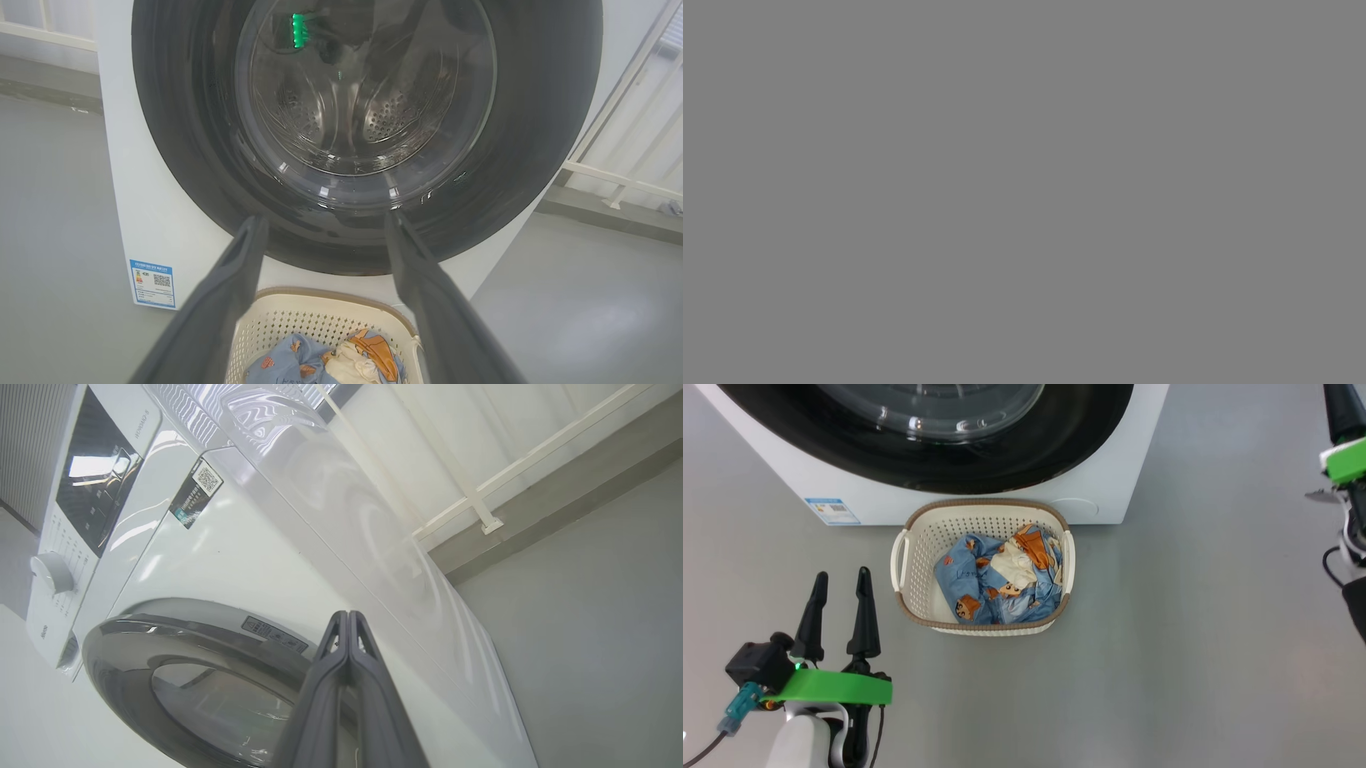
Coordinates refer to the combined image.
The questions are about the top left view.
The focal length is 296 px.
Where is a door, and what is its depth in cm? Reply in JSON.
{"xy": [551, 108], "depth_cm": 30.0}
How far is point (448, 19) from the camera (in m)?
0.301
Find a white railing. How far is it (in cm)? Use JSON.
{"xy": [642, 181], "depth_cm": 121.3}
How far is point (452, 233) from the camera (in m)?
0.382
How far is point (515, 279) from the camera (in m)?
0.842
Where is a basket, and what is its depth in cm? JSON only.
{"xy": [310, 314], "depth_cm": 49.0}
